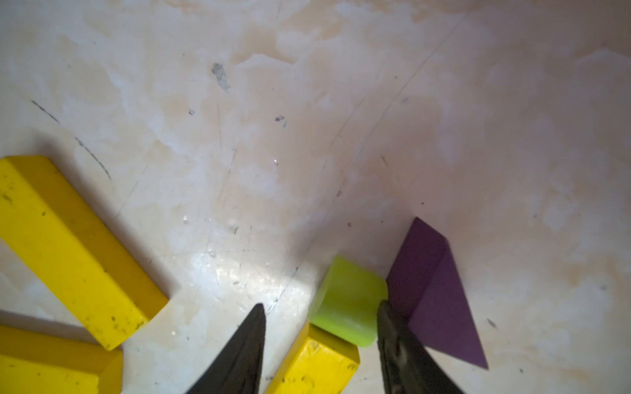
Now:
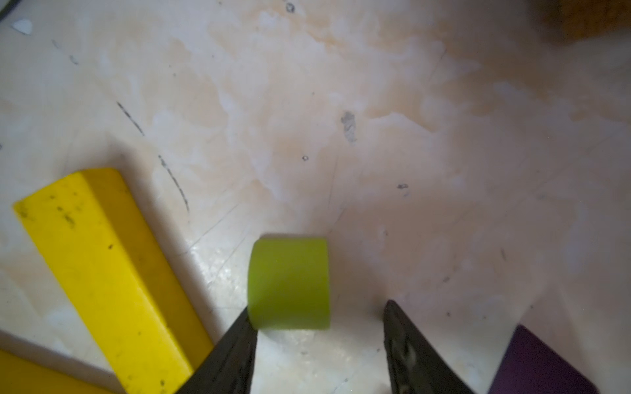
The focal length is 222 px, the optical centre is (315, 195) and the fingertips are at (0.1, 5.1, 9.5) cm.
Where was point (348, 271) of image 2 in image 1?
[253, 203]
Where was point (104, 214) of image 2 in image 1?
[32, 188]
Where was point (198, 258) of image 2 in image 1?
[128, 218]
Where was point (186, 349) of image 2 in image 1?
[129, 290]
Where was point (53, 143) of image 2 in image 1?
out of view
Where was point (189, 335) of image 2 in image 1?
[132, 281]
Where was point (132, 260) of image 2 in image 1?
[65, 222]
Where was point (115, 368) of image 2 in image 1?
[75, 313]
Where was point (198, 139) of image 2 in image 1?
[102, 116]
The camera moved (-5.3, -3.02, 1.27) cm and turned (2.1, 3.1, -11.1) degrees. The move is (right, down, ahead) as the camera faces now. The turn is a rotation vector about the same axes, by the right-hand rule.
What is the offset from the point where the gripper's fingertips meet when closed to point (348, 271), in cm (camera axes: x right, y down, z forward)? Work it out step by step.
Match in image 1: (253, 203)
Lens distortion: small
Corrected for the turn = (253, 203) rotated by (-2.1, -3.1, 11.1) degrees = (239, 198)
Disparity in x = 239 - 348 = -109 px
Pixels from centre = 239 - 315 = -76 px
Depth = (focal length · move right - pixels from centre · move ahead) / disparity = (222 · (-5.3) - (-76) · 1.27) / (-109) = (-1176.6 - (-96.52)) / (-109) = -1080.08 / (-109) = 9.9 cm
Right of the camera ≈ 1.5 cm
Down from the camera ≈ 3.2 cm
Offset = (right, down, depth) - fingertips = (1.5, 3.2, 9.9) - (0.1, 5.1, 9.5) = (1.4, -1.9, 0.4) cm
Is that point where the fingertips would close? maybe
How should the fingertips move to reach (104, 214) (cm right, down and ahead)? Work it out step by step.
Match in image 1: (32, 188)
Lens distortion: small
Corrected for the turn = (32, 188) rotated by (-2.1, -3.1, 11.1) degrees = (6, 137)
Disparity in x = 6 - 104 = -98 px
Pixels from centre = 6 - 315 = -309 px
Depth = (focal length · move right - pixels from centre · move ahead) / disparity = (222 · (-5.3) - (-309) · 1.27) / (-98) = (-1176.6 - (-392.43)) / (-98) = -784.17 / (-98) = 8.0 cm
Right of the camera = (x - centre x) · depth / focal length = (104 - 315) · 8.0 / 222 = -7.6 cm
Down from the camera = (y - centre y) · depth / focal length = (214 - 195) · 8.0 / 222 = 0.7 cm
Offset = (right, down, depth) - fingertips = (-7.6, 0.7, 8.0) - (0.1, 5.1, 9.5) = (-7.7, -4.4, -1.5) cm
Is that point where the fingertips would close? no
